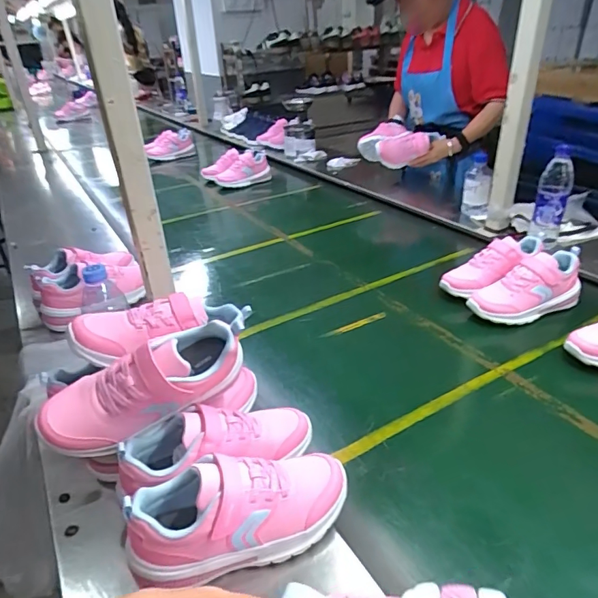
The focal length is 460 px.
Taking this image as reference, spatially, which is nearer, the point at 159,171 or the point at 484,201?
the point at 484,201

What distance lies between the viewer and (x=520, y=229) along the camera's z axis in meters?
1.224

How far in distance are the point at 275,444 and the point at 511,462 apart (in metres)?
0.313

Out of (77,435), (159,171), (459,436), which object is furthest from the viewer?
(159,171)

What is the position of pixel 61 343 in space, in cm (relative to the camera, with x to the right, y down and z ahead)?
(-43.0, 8.1, 83.7)

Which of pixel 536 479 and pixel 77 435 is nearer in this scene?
pixel 77 435

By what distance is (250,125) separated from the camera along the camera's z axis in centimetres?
268.4

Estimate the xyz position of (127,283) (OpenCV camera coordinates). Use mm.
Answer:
(-357, -32, 959)

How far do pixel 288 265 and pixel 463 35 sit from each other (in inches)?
43.31

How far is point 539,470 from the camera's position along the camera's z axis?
592 mm

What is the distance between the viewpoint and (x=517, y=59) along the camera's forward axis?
3.385 feet

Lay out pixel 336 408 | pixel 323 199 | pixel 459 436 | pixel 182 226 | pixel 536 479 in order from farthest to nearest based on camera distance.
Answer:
pixel 323 199, pixel 182 226, pixel 336 408, pixel 459 436, pixel 536 479

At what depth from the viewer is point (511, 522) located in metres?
0.538

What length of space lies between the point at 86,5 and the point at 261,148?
5.778 ft

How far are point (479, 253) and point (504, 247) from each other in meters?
0.050

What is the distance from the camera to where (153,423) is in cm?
53.6

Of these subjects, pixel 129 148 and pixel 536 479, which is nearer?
pixel 536 479

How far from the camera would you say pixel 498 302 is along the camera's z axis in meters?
0.887

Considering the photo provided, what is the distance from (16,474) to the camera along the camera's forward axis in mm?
721

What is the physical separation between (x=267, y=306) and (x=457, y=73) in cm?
122.6

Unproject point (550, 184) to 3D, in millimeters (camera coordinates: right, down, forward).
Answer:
(574, -260, 1055)

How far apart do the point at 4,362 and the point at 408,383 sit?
198.5cm

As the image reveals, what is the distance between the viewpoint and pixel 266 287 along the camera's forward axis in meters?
1.086
